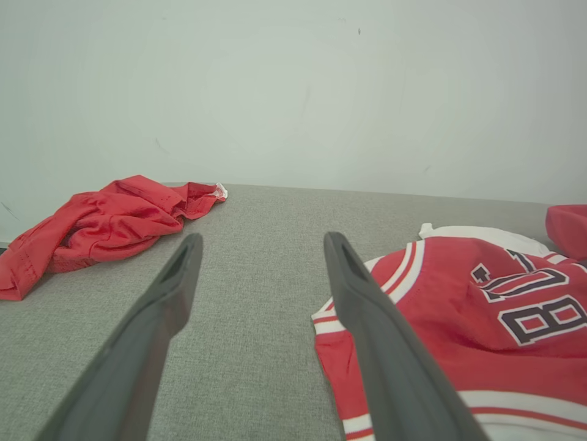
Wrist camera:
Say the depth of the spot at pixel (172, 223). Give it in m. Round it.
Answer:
about 0.33 meters
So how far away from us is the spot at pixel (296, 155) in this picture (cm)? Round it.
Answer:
about 67 centimeters
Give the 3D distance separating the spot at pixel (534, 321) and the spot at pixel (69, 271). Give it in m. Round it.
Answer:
about 0.41 meters
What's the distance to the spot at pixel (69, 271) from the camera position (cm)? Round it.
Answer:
about 28 centimeters
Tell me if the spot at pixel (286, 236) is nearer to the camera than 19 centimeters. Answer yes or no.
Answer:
no
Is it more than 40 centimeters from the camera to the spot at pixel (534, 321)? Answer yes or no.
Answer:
no
